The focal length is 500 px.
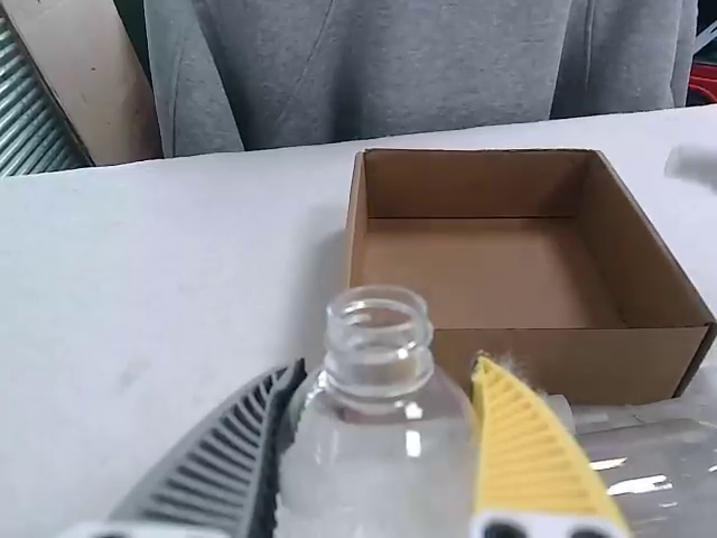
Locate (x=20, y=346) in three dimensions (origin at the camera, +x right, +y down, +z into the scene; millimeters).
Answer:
(-205, 46, 306)

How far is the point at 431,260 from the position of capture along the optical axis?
341 millimetres

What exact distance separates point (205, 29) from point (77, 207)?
0.751 ft

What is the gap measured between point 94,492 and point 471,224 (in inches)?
11.00

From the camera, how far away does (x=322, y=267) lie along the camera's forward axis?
1.158 ft

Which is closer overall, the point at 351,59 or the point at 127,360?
the point at 127,360

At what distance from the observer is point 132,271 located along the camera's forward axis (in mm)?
360

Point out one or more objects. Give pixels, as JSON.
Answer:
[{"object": "held bottle", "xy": [379, 460]}, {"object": "clear bottle", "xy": [379, 327]}]

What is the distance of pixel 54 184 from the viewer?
468mm

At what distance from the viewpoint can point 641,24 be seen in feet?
1.73

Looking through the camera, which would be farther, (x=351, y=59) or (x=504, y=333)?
(x=351, y=59)

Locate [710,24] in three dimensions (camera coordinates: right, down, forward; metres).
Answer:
(1.246, -0.875, 1.778)

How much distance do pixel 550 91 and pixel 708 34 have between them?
1.70 meters

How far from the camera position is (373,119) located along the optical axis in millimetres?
534

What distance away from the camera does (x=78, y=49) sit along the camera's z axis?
4.544 ft

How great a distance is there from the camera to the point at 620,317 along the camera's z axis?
0.29 metres

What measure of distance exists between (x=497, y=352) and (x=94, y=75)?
5.194 ft
